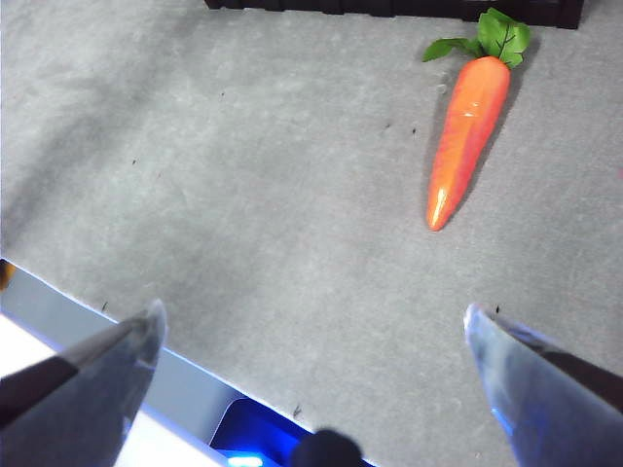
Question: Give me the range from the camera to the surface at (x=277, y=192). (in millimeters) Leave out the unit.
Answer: 400

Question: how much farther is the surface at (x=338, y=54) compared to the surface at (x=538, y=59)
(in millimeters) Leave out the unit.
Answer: 72

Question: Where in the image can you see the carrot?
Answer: (x=467, y=136)

